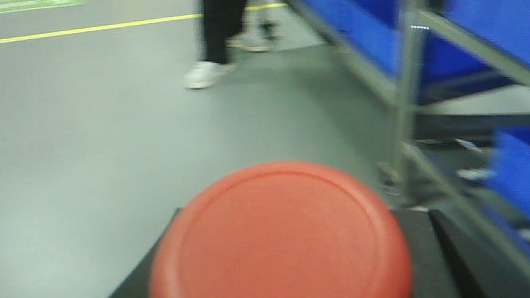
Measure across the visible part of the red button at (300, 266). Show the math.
Actual span ≈ 4.0 cm
Edge pixels: (153, 266), (409, 266)
Span in the image = 409 − 153 = 256 px
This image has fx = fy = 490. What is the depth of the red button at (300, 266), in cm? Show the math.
Depth = focal length × actual span / span in the image = 490 × 4.0 / 256 = 7.7 cm
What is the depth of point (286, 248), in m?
0.08
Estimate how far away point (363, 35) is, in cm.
143.9
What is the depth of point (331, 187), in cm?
8.7
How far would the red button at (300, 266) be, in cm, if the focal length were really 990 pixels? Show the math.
Depth = focal length × actual span / span in the image = 990 × 4.0 / 256 = 15.5 cm
